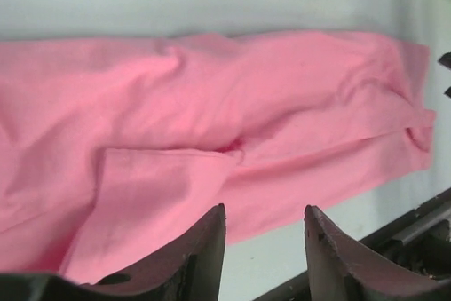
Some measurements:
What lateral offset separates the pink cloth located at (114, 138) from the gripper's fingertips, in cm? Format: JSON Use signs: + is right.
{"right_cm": -10.1}

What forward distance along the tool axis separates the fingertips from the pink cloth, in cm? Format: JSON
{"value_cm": 8.4}

